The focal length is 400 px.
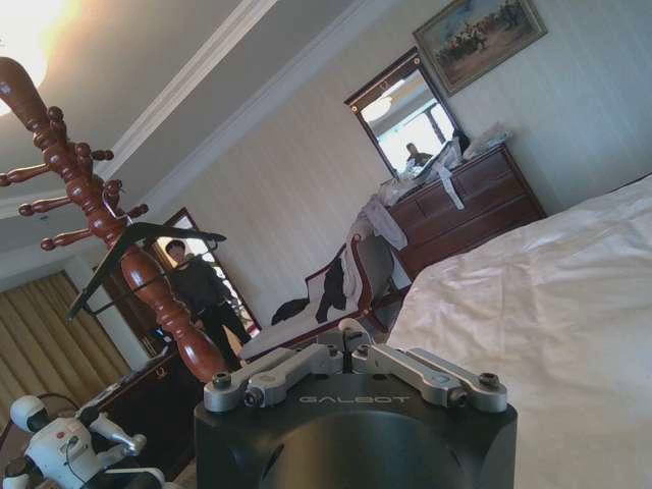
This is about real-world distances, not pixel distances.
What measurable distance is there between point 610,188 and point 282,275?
10.332ft

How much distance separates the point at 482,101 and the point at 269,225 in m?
2.412

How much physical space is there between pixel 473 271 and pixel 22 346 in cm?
494.9

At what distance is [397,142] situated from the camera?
140.30 inches

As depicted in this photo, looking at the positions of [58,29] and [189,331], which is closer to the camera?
[189,331]

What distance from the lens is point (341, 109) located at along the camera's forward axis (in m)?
3.701

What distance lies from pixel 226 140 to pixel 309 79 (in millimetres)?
1139

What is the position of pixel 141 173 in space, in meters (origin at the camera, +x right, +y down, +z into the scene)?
(-1.875, -0.773, 4.152)

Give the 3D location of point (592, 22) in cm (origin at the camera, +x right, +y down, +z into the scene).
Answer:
(193.2, -159.9, 281.1)

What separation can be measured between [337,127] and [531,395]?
3.372 metres

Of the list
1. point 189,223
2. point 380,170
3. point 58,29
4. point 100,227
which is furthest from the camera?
point 189,223

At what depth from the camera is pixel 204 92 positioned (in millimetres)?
3295

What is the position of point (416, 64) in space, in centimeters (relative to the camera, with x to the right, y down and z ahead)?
(79.6, -152.6, 330.9)

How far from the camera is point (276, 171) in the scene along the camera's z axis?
4.163m

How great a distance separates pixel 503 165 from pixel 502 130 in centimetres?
24.6

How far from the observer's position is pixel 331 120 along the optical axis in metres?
3.767

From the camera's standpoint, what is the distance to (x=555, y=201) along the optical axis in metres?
3.227

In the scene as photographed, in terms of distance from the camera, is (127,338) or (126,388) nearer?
(126,388)

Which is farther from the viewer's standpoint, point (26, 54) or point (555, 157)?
point (555, 157)

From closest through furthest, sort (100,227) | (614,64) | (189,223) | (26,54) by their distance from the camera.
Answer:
1. (100,227)
2. (26,54)
3. (614,64)
4. (189,223)

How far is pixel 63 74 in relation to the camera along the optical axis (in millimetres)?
2385

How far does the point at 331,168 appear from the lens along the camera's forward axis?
12.832 ft

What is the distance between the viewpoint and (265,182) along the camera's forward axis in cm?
426.0
